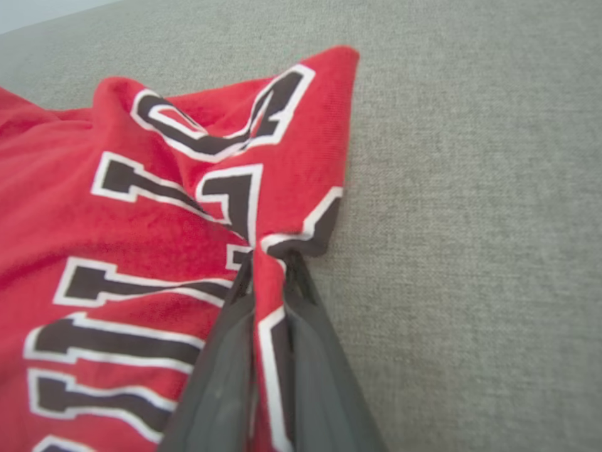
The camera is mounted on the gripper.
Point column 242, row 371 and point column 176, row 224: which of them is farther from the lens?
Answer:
Point column 176, row 224.
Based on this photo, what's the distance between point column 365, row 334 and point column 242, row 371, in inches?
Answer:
About 1.5 inches.
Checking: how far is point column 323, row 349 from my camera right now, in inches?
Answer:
About 2.6 inches.
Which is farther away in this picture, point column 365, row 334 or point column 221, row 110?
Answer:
Point column 221, row 110.
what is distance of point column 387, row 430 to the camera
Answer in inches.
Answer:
About 3.0 inches.
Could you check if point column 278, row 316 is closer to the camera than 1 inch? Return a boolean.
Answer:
False
